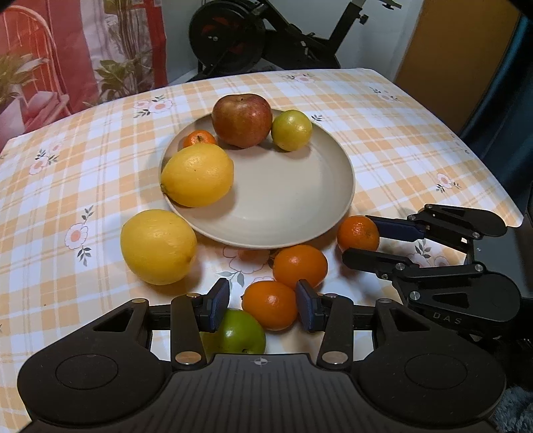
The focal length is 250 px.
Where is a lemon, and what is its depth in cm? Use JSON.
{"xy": [198, 175], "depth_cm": 19.4}
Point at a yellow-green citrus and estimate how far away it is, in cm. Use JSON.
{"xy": [291, 130], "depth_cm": 25.4}
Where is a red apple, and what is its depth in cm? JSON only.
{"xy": [242, 120], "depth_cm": 23.6}
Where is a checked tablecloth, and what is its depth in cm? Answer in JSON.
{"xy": [400, 140], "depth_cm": 33.3}
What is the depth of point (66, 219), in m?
0.211
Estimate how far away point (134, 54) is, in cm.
60.9
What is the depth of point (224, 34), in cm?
100.7
